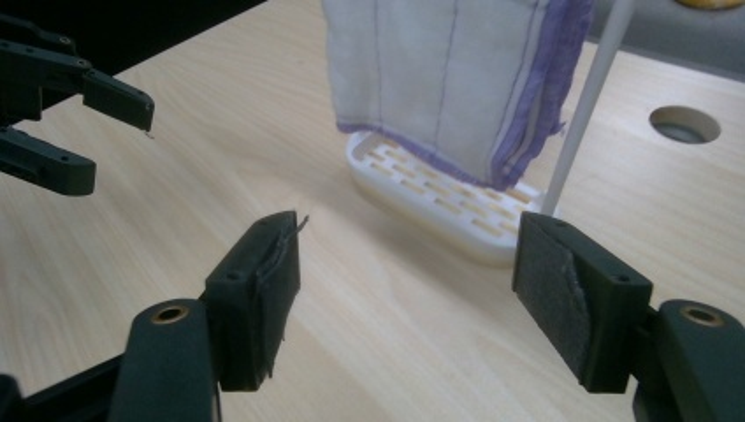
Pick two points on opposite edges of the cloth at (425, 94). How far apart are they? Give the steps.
Actual size ≈ 12.5 cm
Edges: (332, 94), (564, 94)
Apparent size = 564 - 332 = 232 px
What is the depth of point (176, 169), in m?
0.350
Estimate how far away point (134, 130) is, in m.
0.395
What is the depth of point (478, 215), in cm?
26.4
